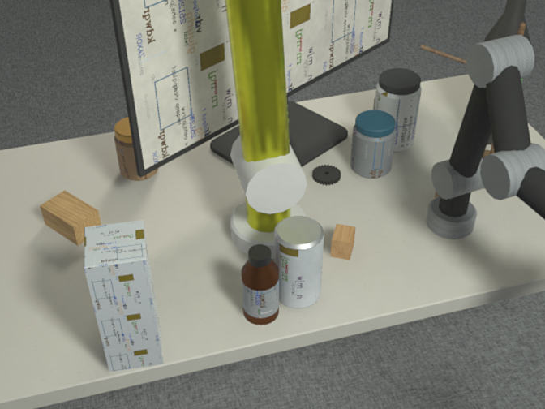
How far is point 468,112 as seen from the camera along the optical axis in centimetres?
97.3

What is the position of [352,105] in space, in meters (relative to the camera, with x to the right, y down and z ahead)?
(0.158, -0.197, 1.412)

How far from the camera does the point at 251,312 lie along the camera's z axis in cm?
96.7

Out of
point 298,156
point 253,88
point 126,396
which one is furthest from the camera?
point 126,396

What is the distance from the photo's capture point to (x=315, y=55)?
4.161 feet

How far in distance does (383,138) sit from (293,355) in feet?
2.632

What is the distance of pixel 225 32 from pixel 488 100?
0.408 m

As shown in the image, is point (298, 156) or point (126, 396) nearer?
point (298, 156)

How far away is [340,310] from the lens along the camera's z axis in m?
0.999

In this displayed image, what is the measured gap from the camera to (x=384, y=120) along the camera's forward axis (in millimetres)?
1186

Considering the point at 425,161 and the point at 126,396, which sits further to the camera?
the point at 126,396

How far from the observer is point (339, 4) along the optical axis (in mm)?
1252

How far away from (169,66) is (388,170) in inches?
16.76

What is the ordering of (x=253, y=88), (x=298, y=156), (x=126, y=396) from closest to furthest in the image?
(x=253, y=88) < (x=298, y=156) < (x=126, y=396)

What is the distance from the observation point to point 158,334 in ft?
2.924

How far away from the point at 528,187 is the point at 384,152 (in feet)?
1.238

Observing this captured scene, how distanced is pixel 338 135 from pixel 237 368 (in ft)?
2.400

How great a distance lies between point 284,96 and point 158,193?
355mm

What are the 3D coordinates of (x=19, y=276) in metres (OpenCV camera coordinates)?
(-0.378, 0.107, 1.053)

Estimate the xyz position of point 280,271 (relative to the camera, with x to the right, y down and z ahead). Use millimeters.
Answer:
(10, 91, 967)

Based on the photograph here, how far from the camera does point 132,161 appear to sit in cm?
119.5

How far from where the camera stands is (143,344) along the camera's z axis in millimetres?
898
